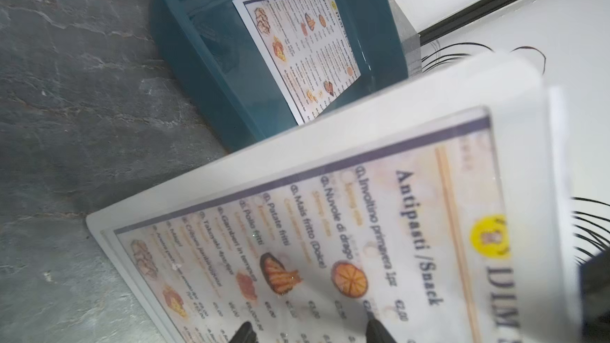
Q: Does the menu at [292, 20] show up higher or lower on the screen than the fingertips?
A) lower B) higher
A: B) higher
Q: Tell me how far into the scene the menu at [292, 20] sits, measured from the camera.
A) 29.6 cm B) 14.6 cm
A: A) 29.6 cm
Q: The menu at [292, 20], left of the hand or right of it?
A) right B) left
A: B) left
